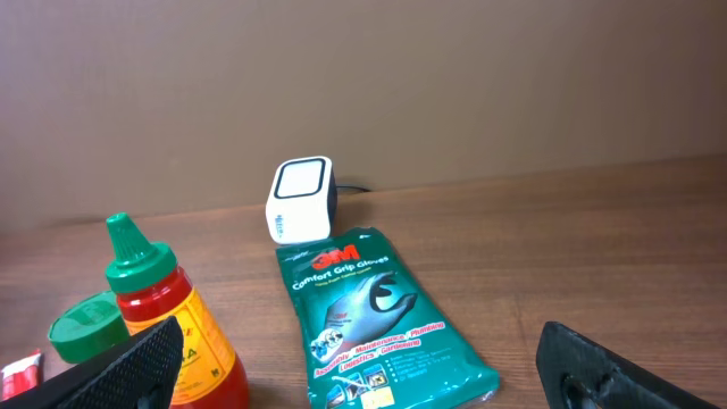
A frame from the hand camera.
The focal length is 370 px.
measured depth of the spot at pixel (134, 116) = 63.9 centimetres
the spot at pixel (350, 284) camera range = 39.0 centimetres
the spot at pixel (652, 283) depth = 34.0 centimetres
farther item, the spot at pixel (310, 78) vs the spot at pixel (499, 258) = The spot at pixel (310, 78)
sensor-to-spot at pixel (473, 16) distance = 49.8 centimetres
